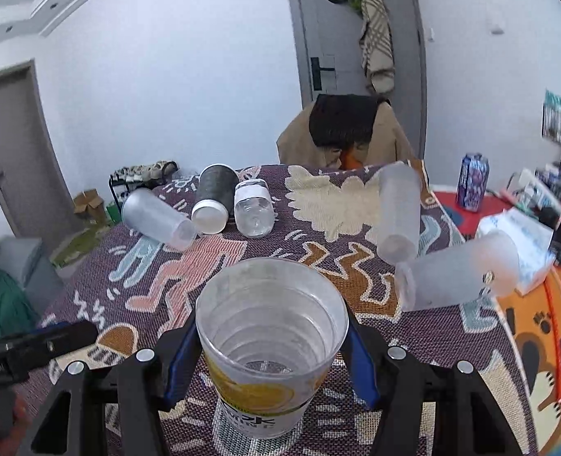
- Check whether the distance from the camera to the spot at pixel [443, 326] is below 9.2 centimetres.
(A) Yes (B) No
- B
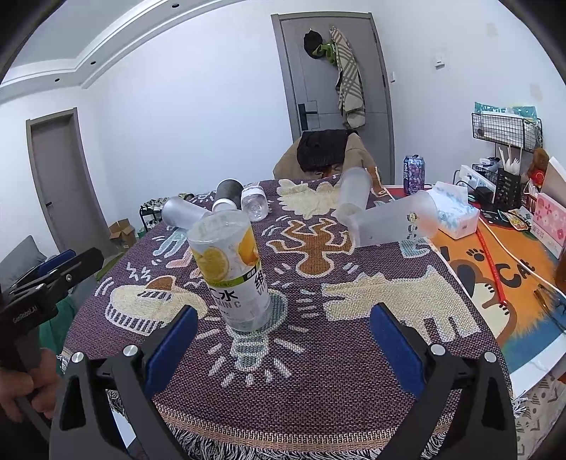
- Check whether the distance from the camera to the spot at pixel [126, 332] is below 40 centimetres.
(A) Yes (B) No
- A
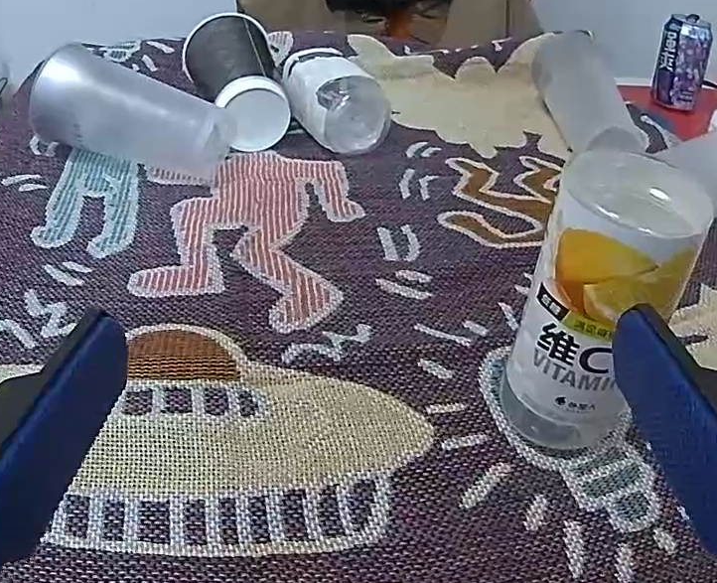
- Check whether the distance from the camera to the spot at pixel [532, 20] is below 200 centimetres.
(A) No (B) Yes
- B
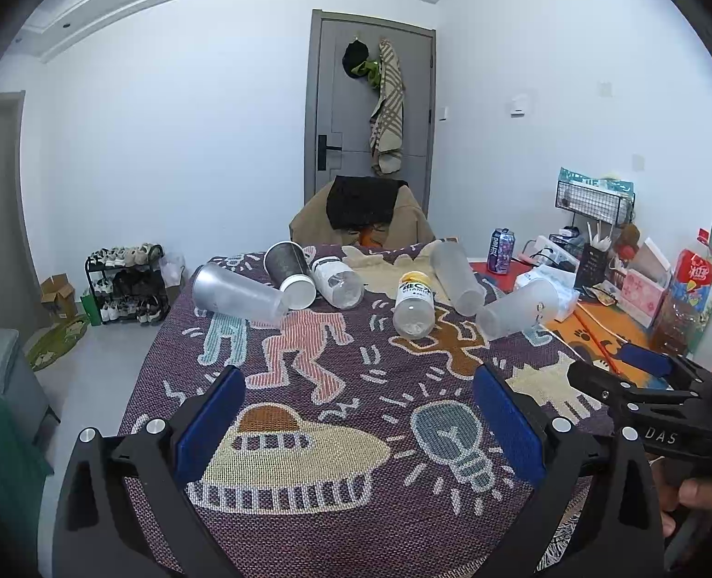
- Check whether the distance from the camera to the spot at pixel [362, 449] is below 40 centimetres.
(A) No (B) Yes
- B
